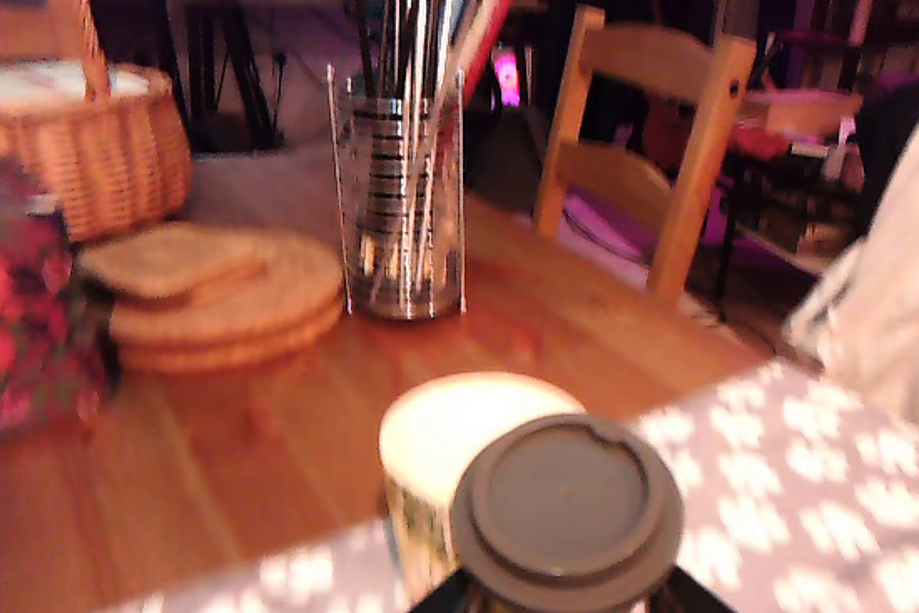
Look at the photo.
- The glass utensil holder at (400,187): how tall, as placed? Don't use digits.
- one hundred forty-eight millimetres
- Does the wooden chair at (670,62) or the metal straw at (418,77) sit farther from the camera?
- the wooden chair
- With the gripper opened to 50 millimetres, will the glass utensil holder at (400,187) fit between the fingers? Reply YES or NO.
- NO
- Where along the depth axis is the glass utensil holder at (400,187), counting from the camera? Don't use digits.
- five hundred six millimetres
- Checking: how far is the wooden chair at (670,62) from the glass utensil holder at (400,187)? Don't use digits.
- four hundred twelve millimetres
